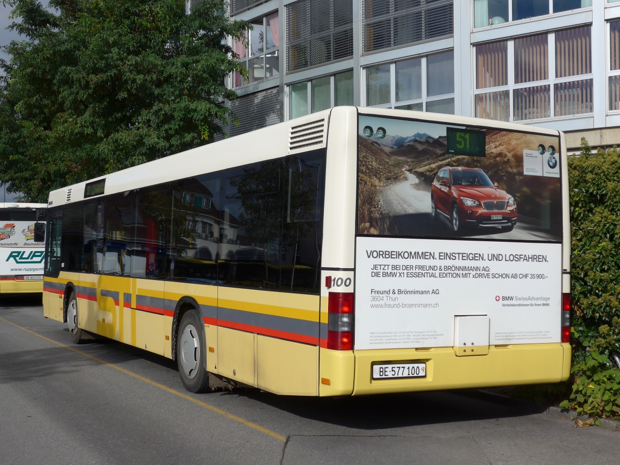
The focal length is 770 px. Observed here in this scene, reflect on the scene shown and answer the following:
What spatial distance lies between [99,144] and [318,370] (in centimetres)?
1583

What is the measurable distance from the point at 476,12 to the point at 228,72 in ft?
23.9

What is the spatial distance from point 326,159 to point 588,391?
3.61 meters

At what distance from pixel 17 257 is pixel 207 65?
27.8 feet

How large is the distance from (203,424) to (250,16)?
23216 mm

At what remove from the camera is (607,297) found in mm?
7711

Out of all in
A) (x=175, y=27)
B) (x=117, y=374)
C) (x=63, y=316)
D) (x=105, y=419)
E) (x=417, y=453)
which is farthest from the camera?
(x=175, y=27)

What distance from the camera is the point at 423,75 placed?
2156cm

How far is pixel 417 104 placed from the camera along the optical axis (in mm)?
21781

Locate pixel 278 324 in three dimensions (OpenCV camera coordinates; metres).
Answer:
(-0.30, 0.86, 7.15)

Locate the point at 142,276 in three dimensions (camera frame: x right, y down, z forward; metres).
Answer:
(-2.31, 0.60, 10.60)

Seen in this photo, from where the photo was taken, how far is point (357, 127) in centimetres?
655

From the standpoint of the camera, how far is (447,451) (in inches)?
253

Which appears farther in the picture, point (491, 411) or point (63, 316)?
point (63, 316)

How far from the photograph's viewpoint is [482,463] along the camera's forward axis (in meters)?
6.07

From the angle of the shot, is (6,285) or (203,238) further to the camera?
(6,285)

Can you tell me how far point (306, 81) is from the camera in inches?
1014

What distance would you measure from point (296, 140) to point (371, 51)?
16.7m

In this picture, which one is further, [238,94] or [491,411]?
[238,94]

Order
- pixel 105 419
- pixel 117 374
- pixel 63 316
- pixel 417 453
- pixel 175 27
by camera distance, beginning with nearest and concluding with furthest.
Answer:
pixel 417 453
pixel 105 419
pixel 117 374
pixel 63 316
pixel 175 27

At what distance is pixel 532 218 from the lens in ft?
24.4

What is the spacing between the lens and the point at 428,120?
274 inches

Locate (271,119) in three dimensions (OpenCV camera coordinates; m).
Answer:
(-1.37, -4.03, 27.34)
